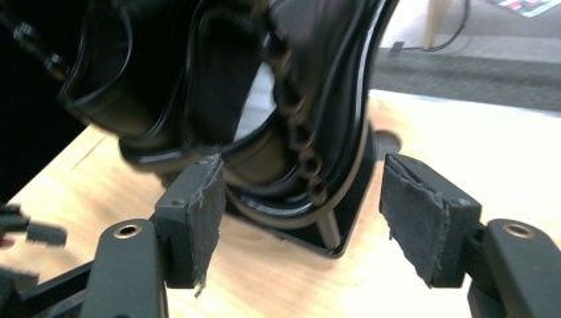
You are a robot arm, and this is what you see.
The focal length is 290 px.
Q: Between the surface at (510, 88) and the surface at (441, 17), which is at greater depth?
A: the surface at (441, 17)
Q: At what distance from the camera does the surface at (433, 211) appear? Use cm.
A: 7.2cm
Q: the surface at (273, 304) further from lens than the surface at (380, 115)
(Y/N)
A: N
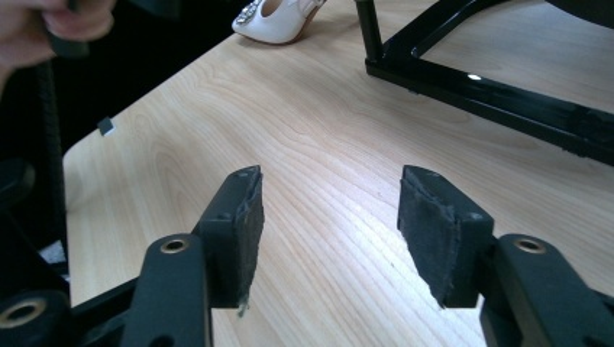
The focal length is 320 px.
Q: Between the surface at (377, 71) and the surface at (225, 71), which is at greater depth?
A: the surface at (225, 71)
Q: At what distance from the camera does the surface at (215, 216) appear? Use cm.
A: 7.1cm
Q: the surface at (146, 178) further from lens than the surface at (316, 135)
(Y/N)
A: Y
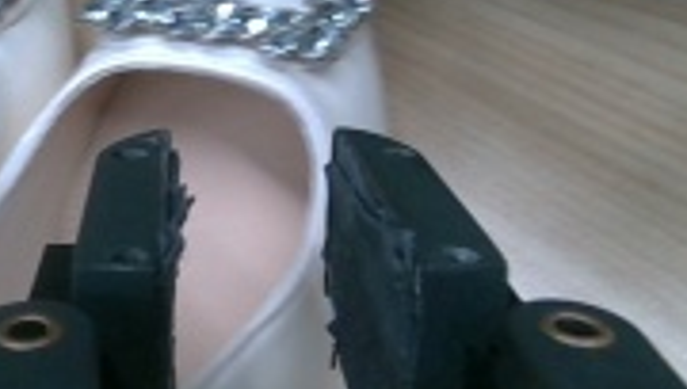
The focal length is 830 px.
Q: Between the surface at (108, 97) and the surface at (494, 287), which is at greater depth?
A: the surface at (108, 97)
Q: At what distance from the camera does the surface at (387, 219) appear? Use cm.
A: 8.7cm
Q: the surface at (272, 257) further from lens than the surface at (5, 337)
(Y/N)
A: Y
